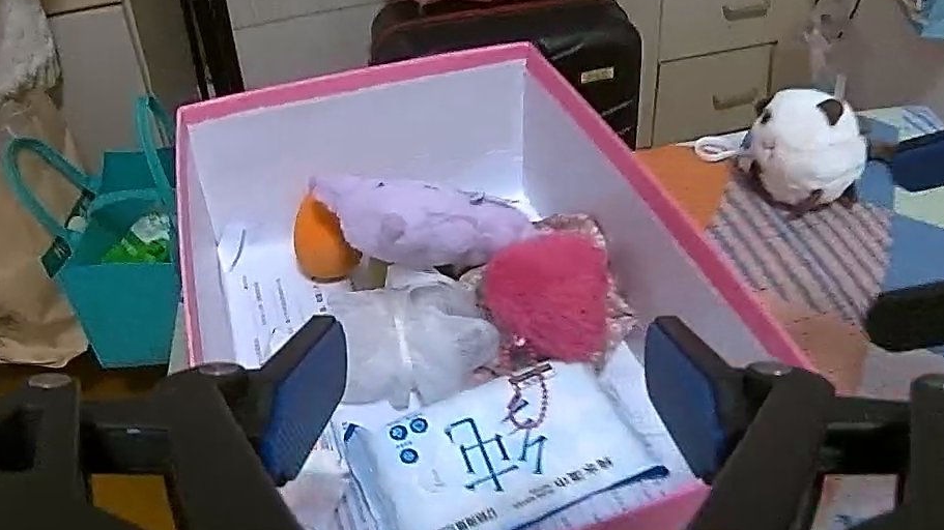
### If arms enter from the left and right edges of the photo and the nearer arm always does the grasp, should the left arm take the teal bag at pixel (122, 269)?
yes

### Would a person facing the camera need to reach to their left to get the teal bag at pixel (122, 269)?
no

